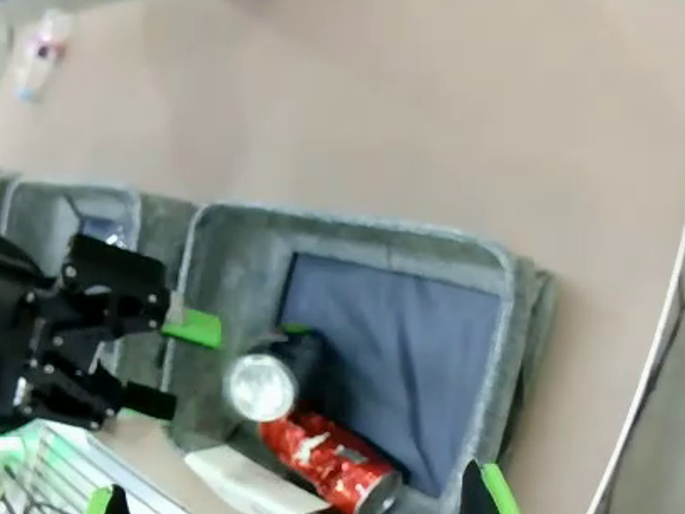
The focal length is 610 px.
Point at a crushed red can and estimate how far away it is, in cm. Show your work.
Position in the image: (344, 466)
Edges: (284, 416), (387, 507)
Size in pixels = √((387 − 284)² + (507 − 416)²) = 137 px
True size ≈ 11.2 cm
Depth = focal length × true size ÷ size in pixels = 610 × 11.2 ÷ 137 = 49.9 cm
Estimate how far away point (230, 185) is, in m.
0.644
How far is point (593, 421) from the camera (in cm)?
39.8
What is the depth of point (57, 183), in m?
0.681
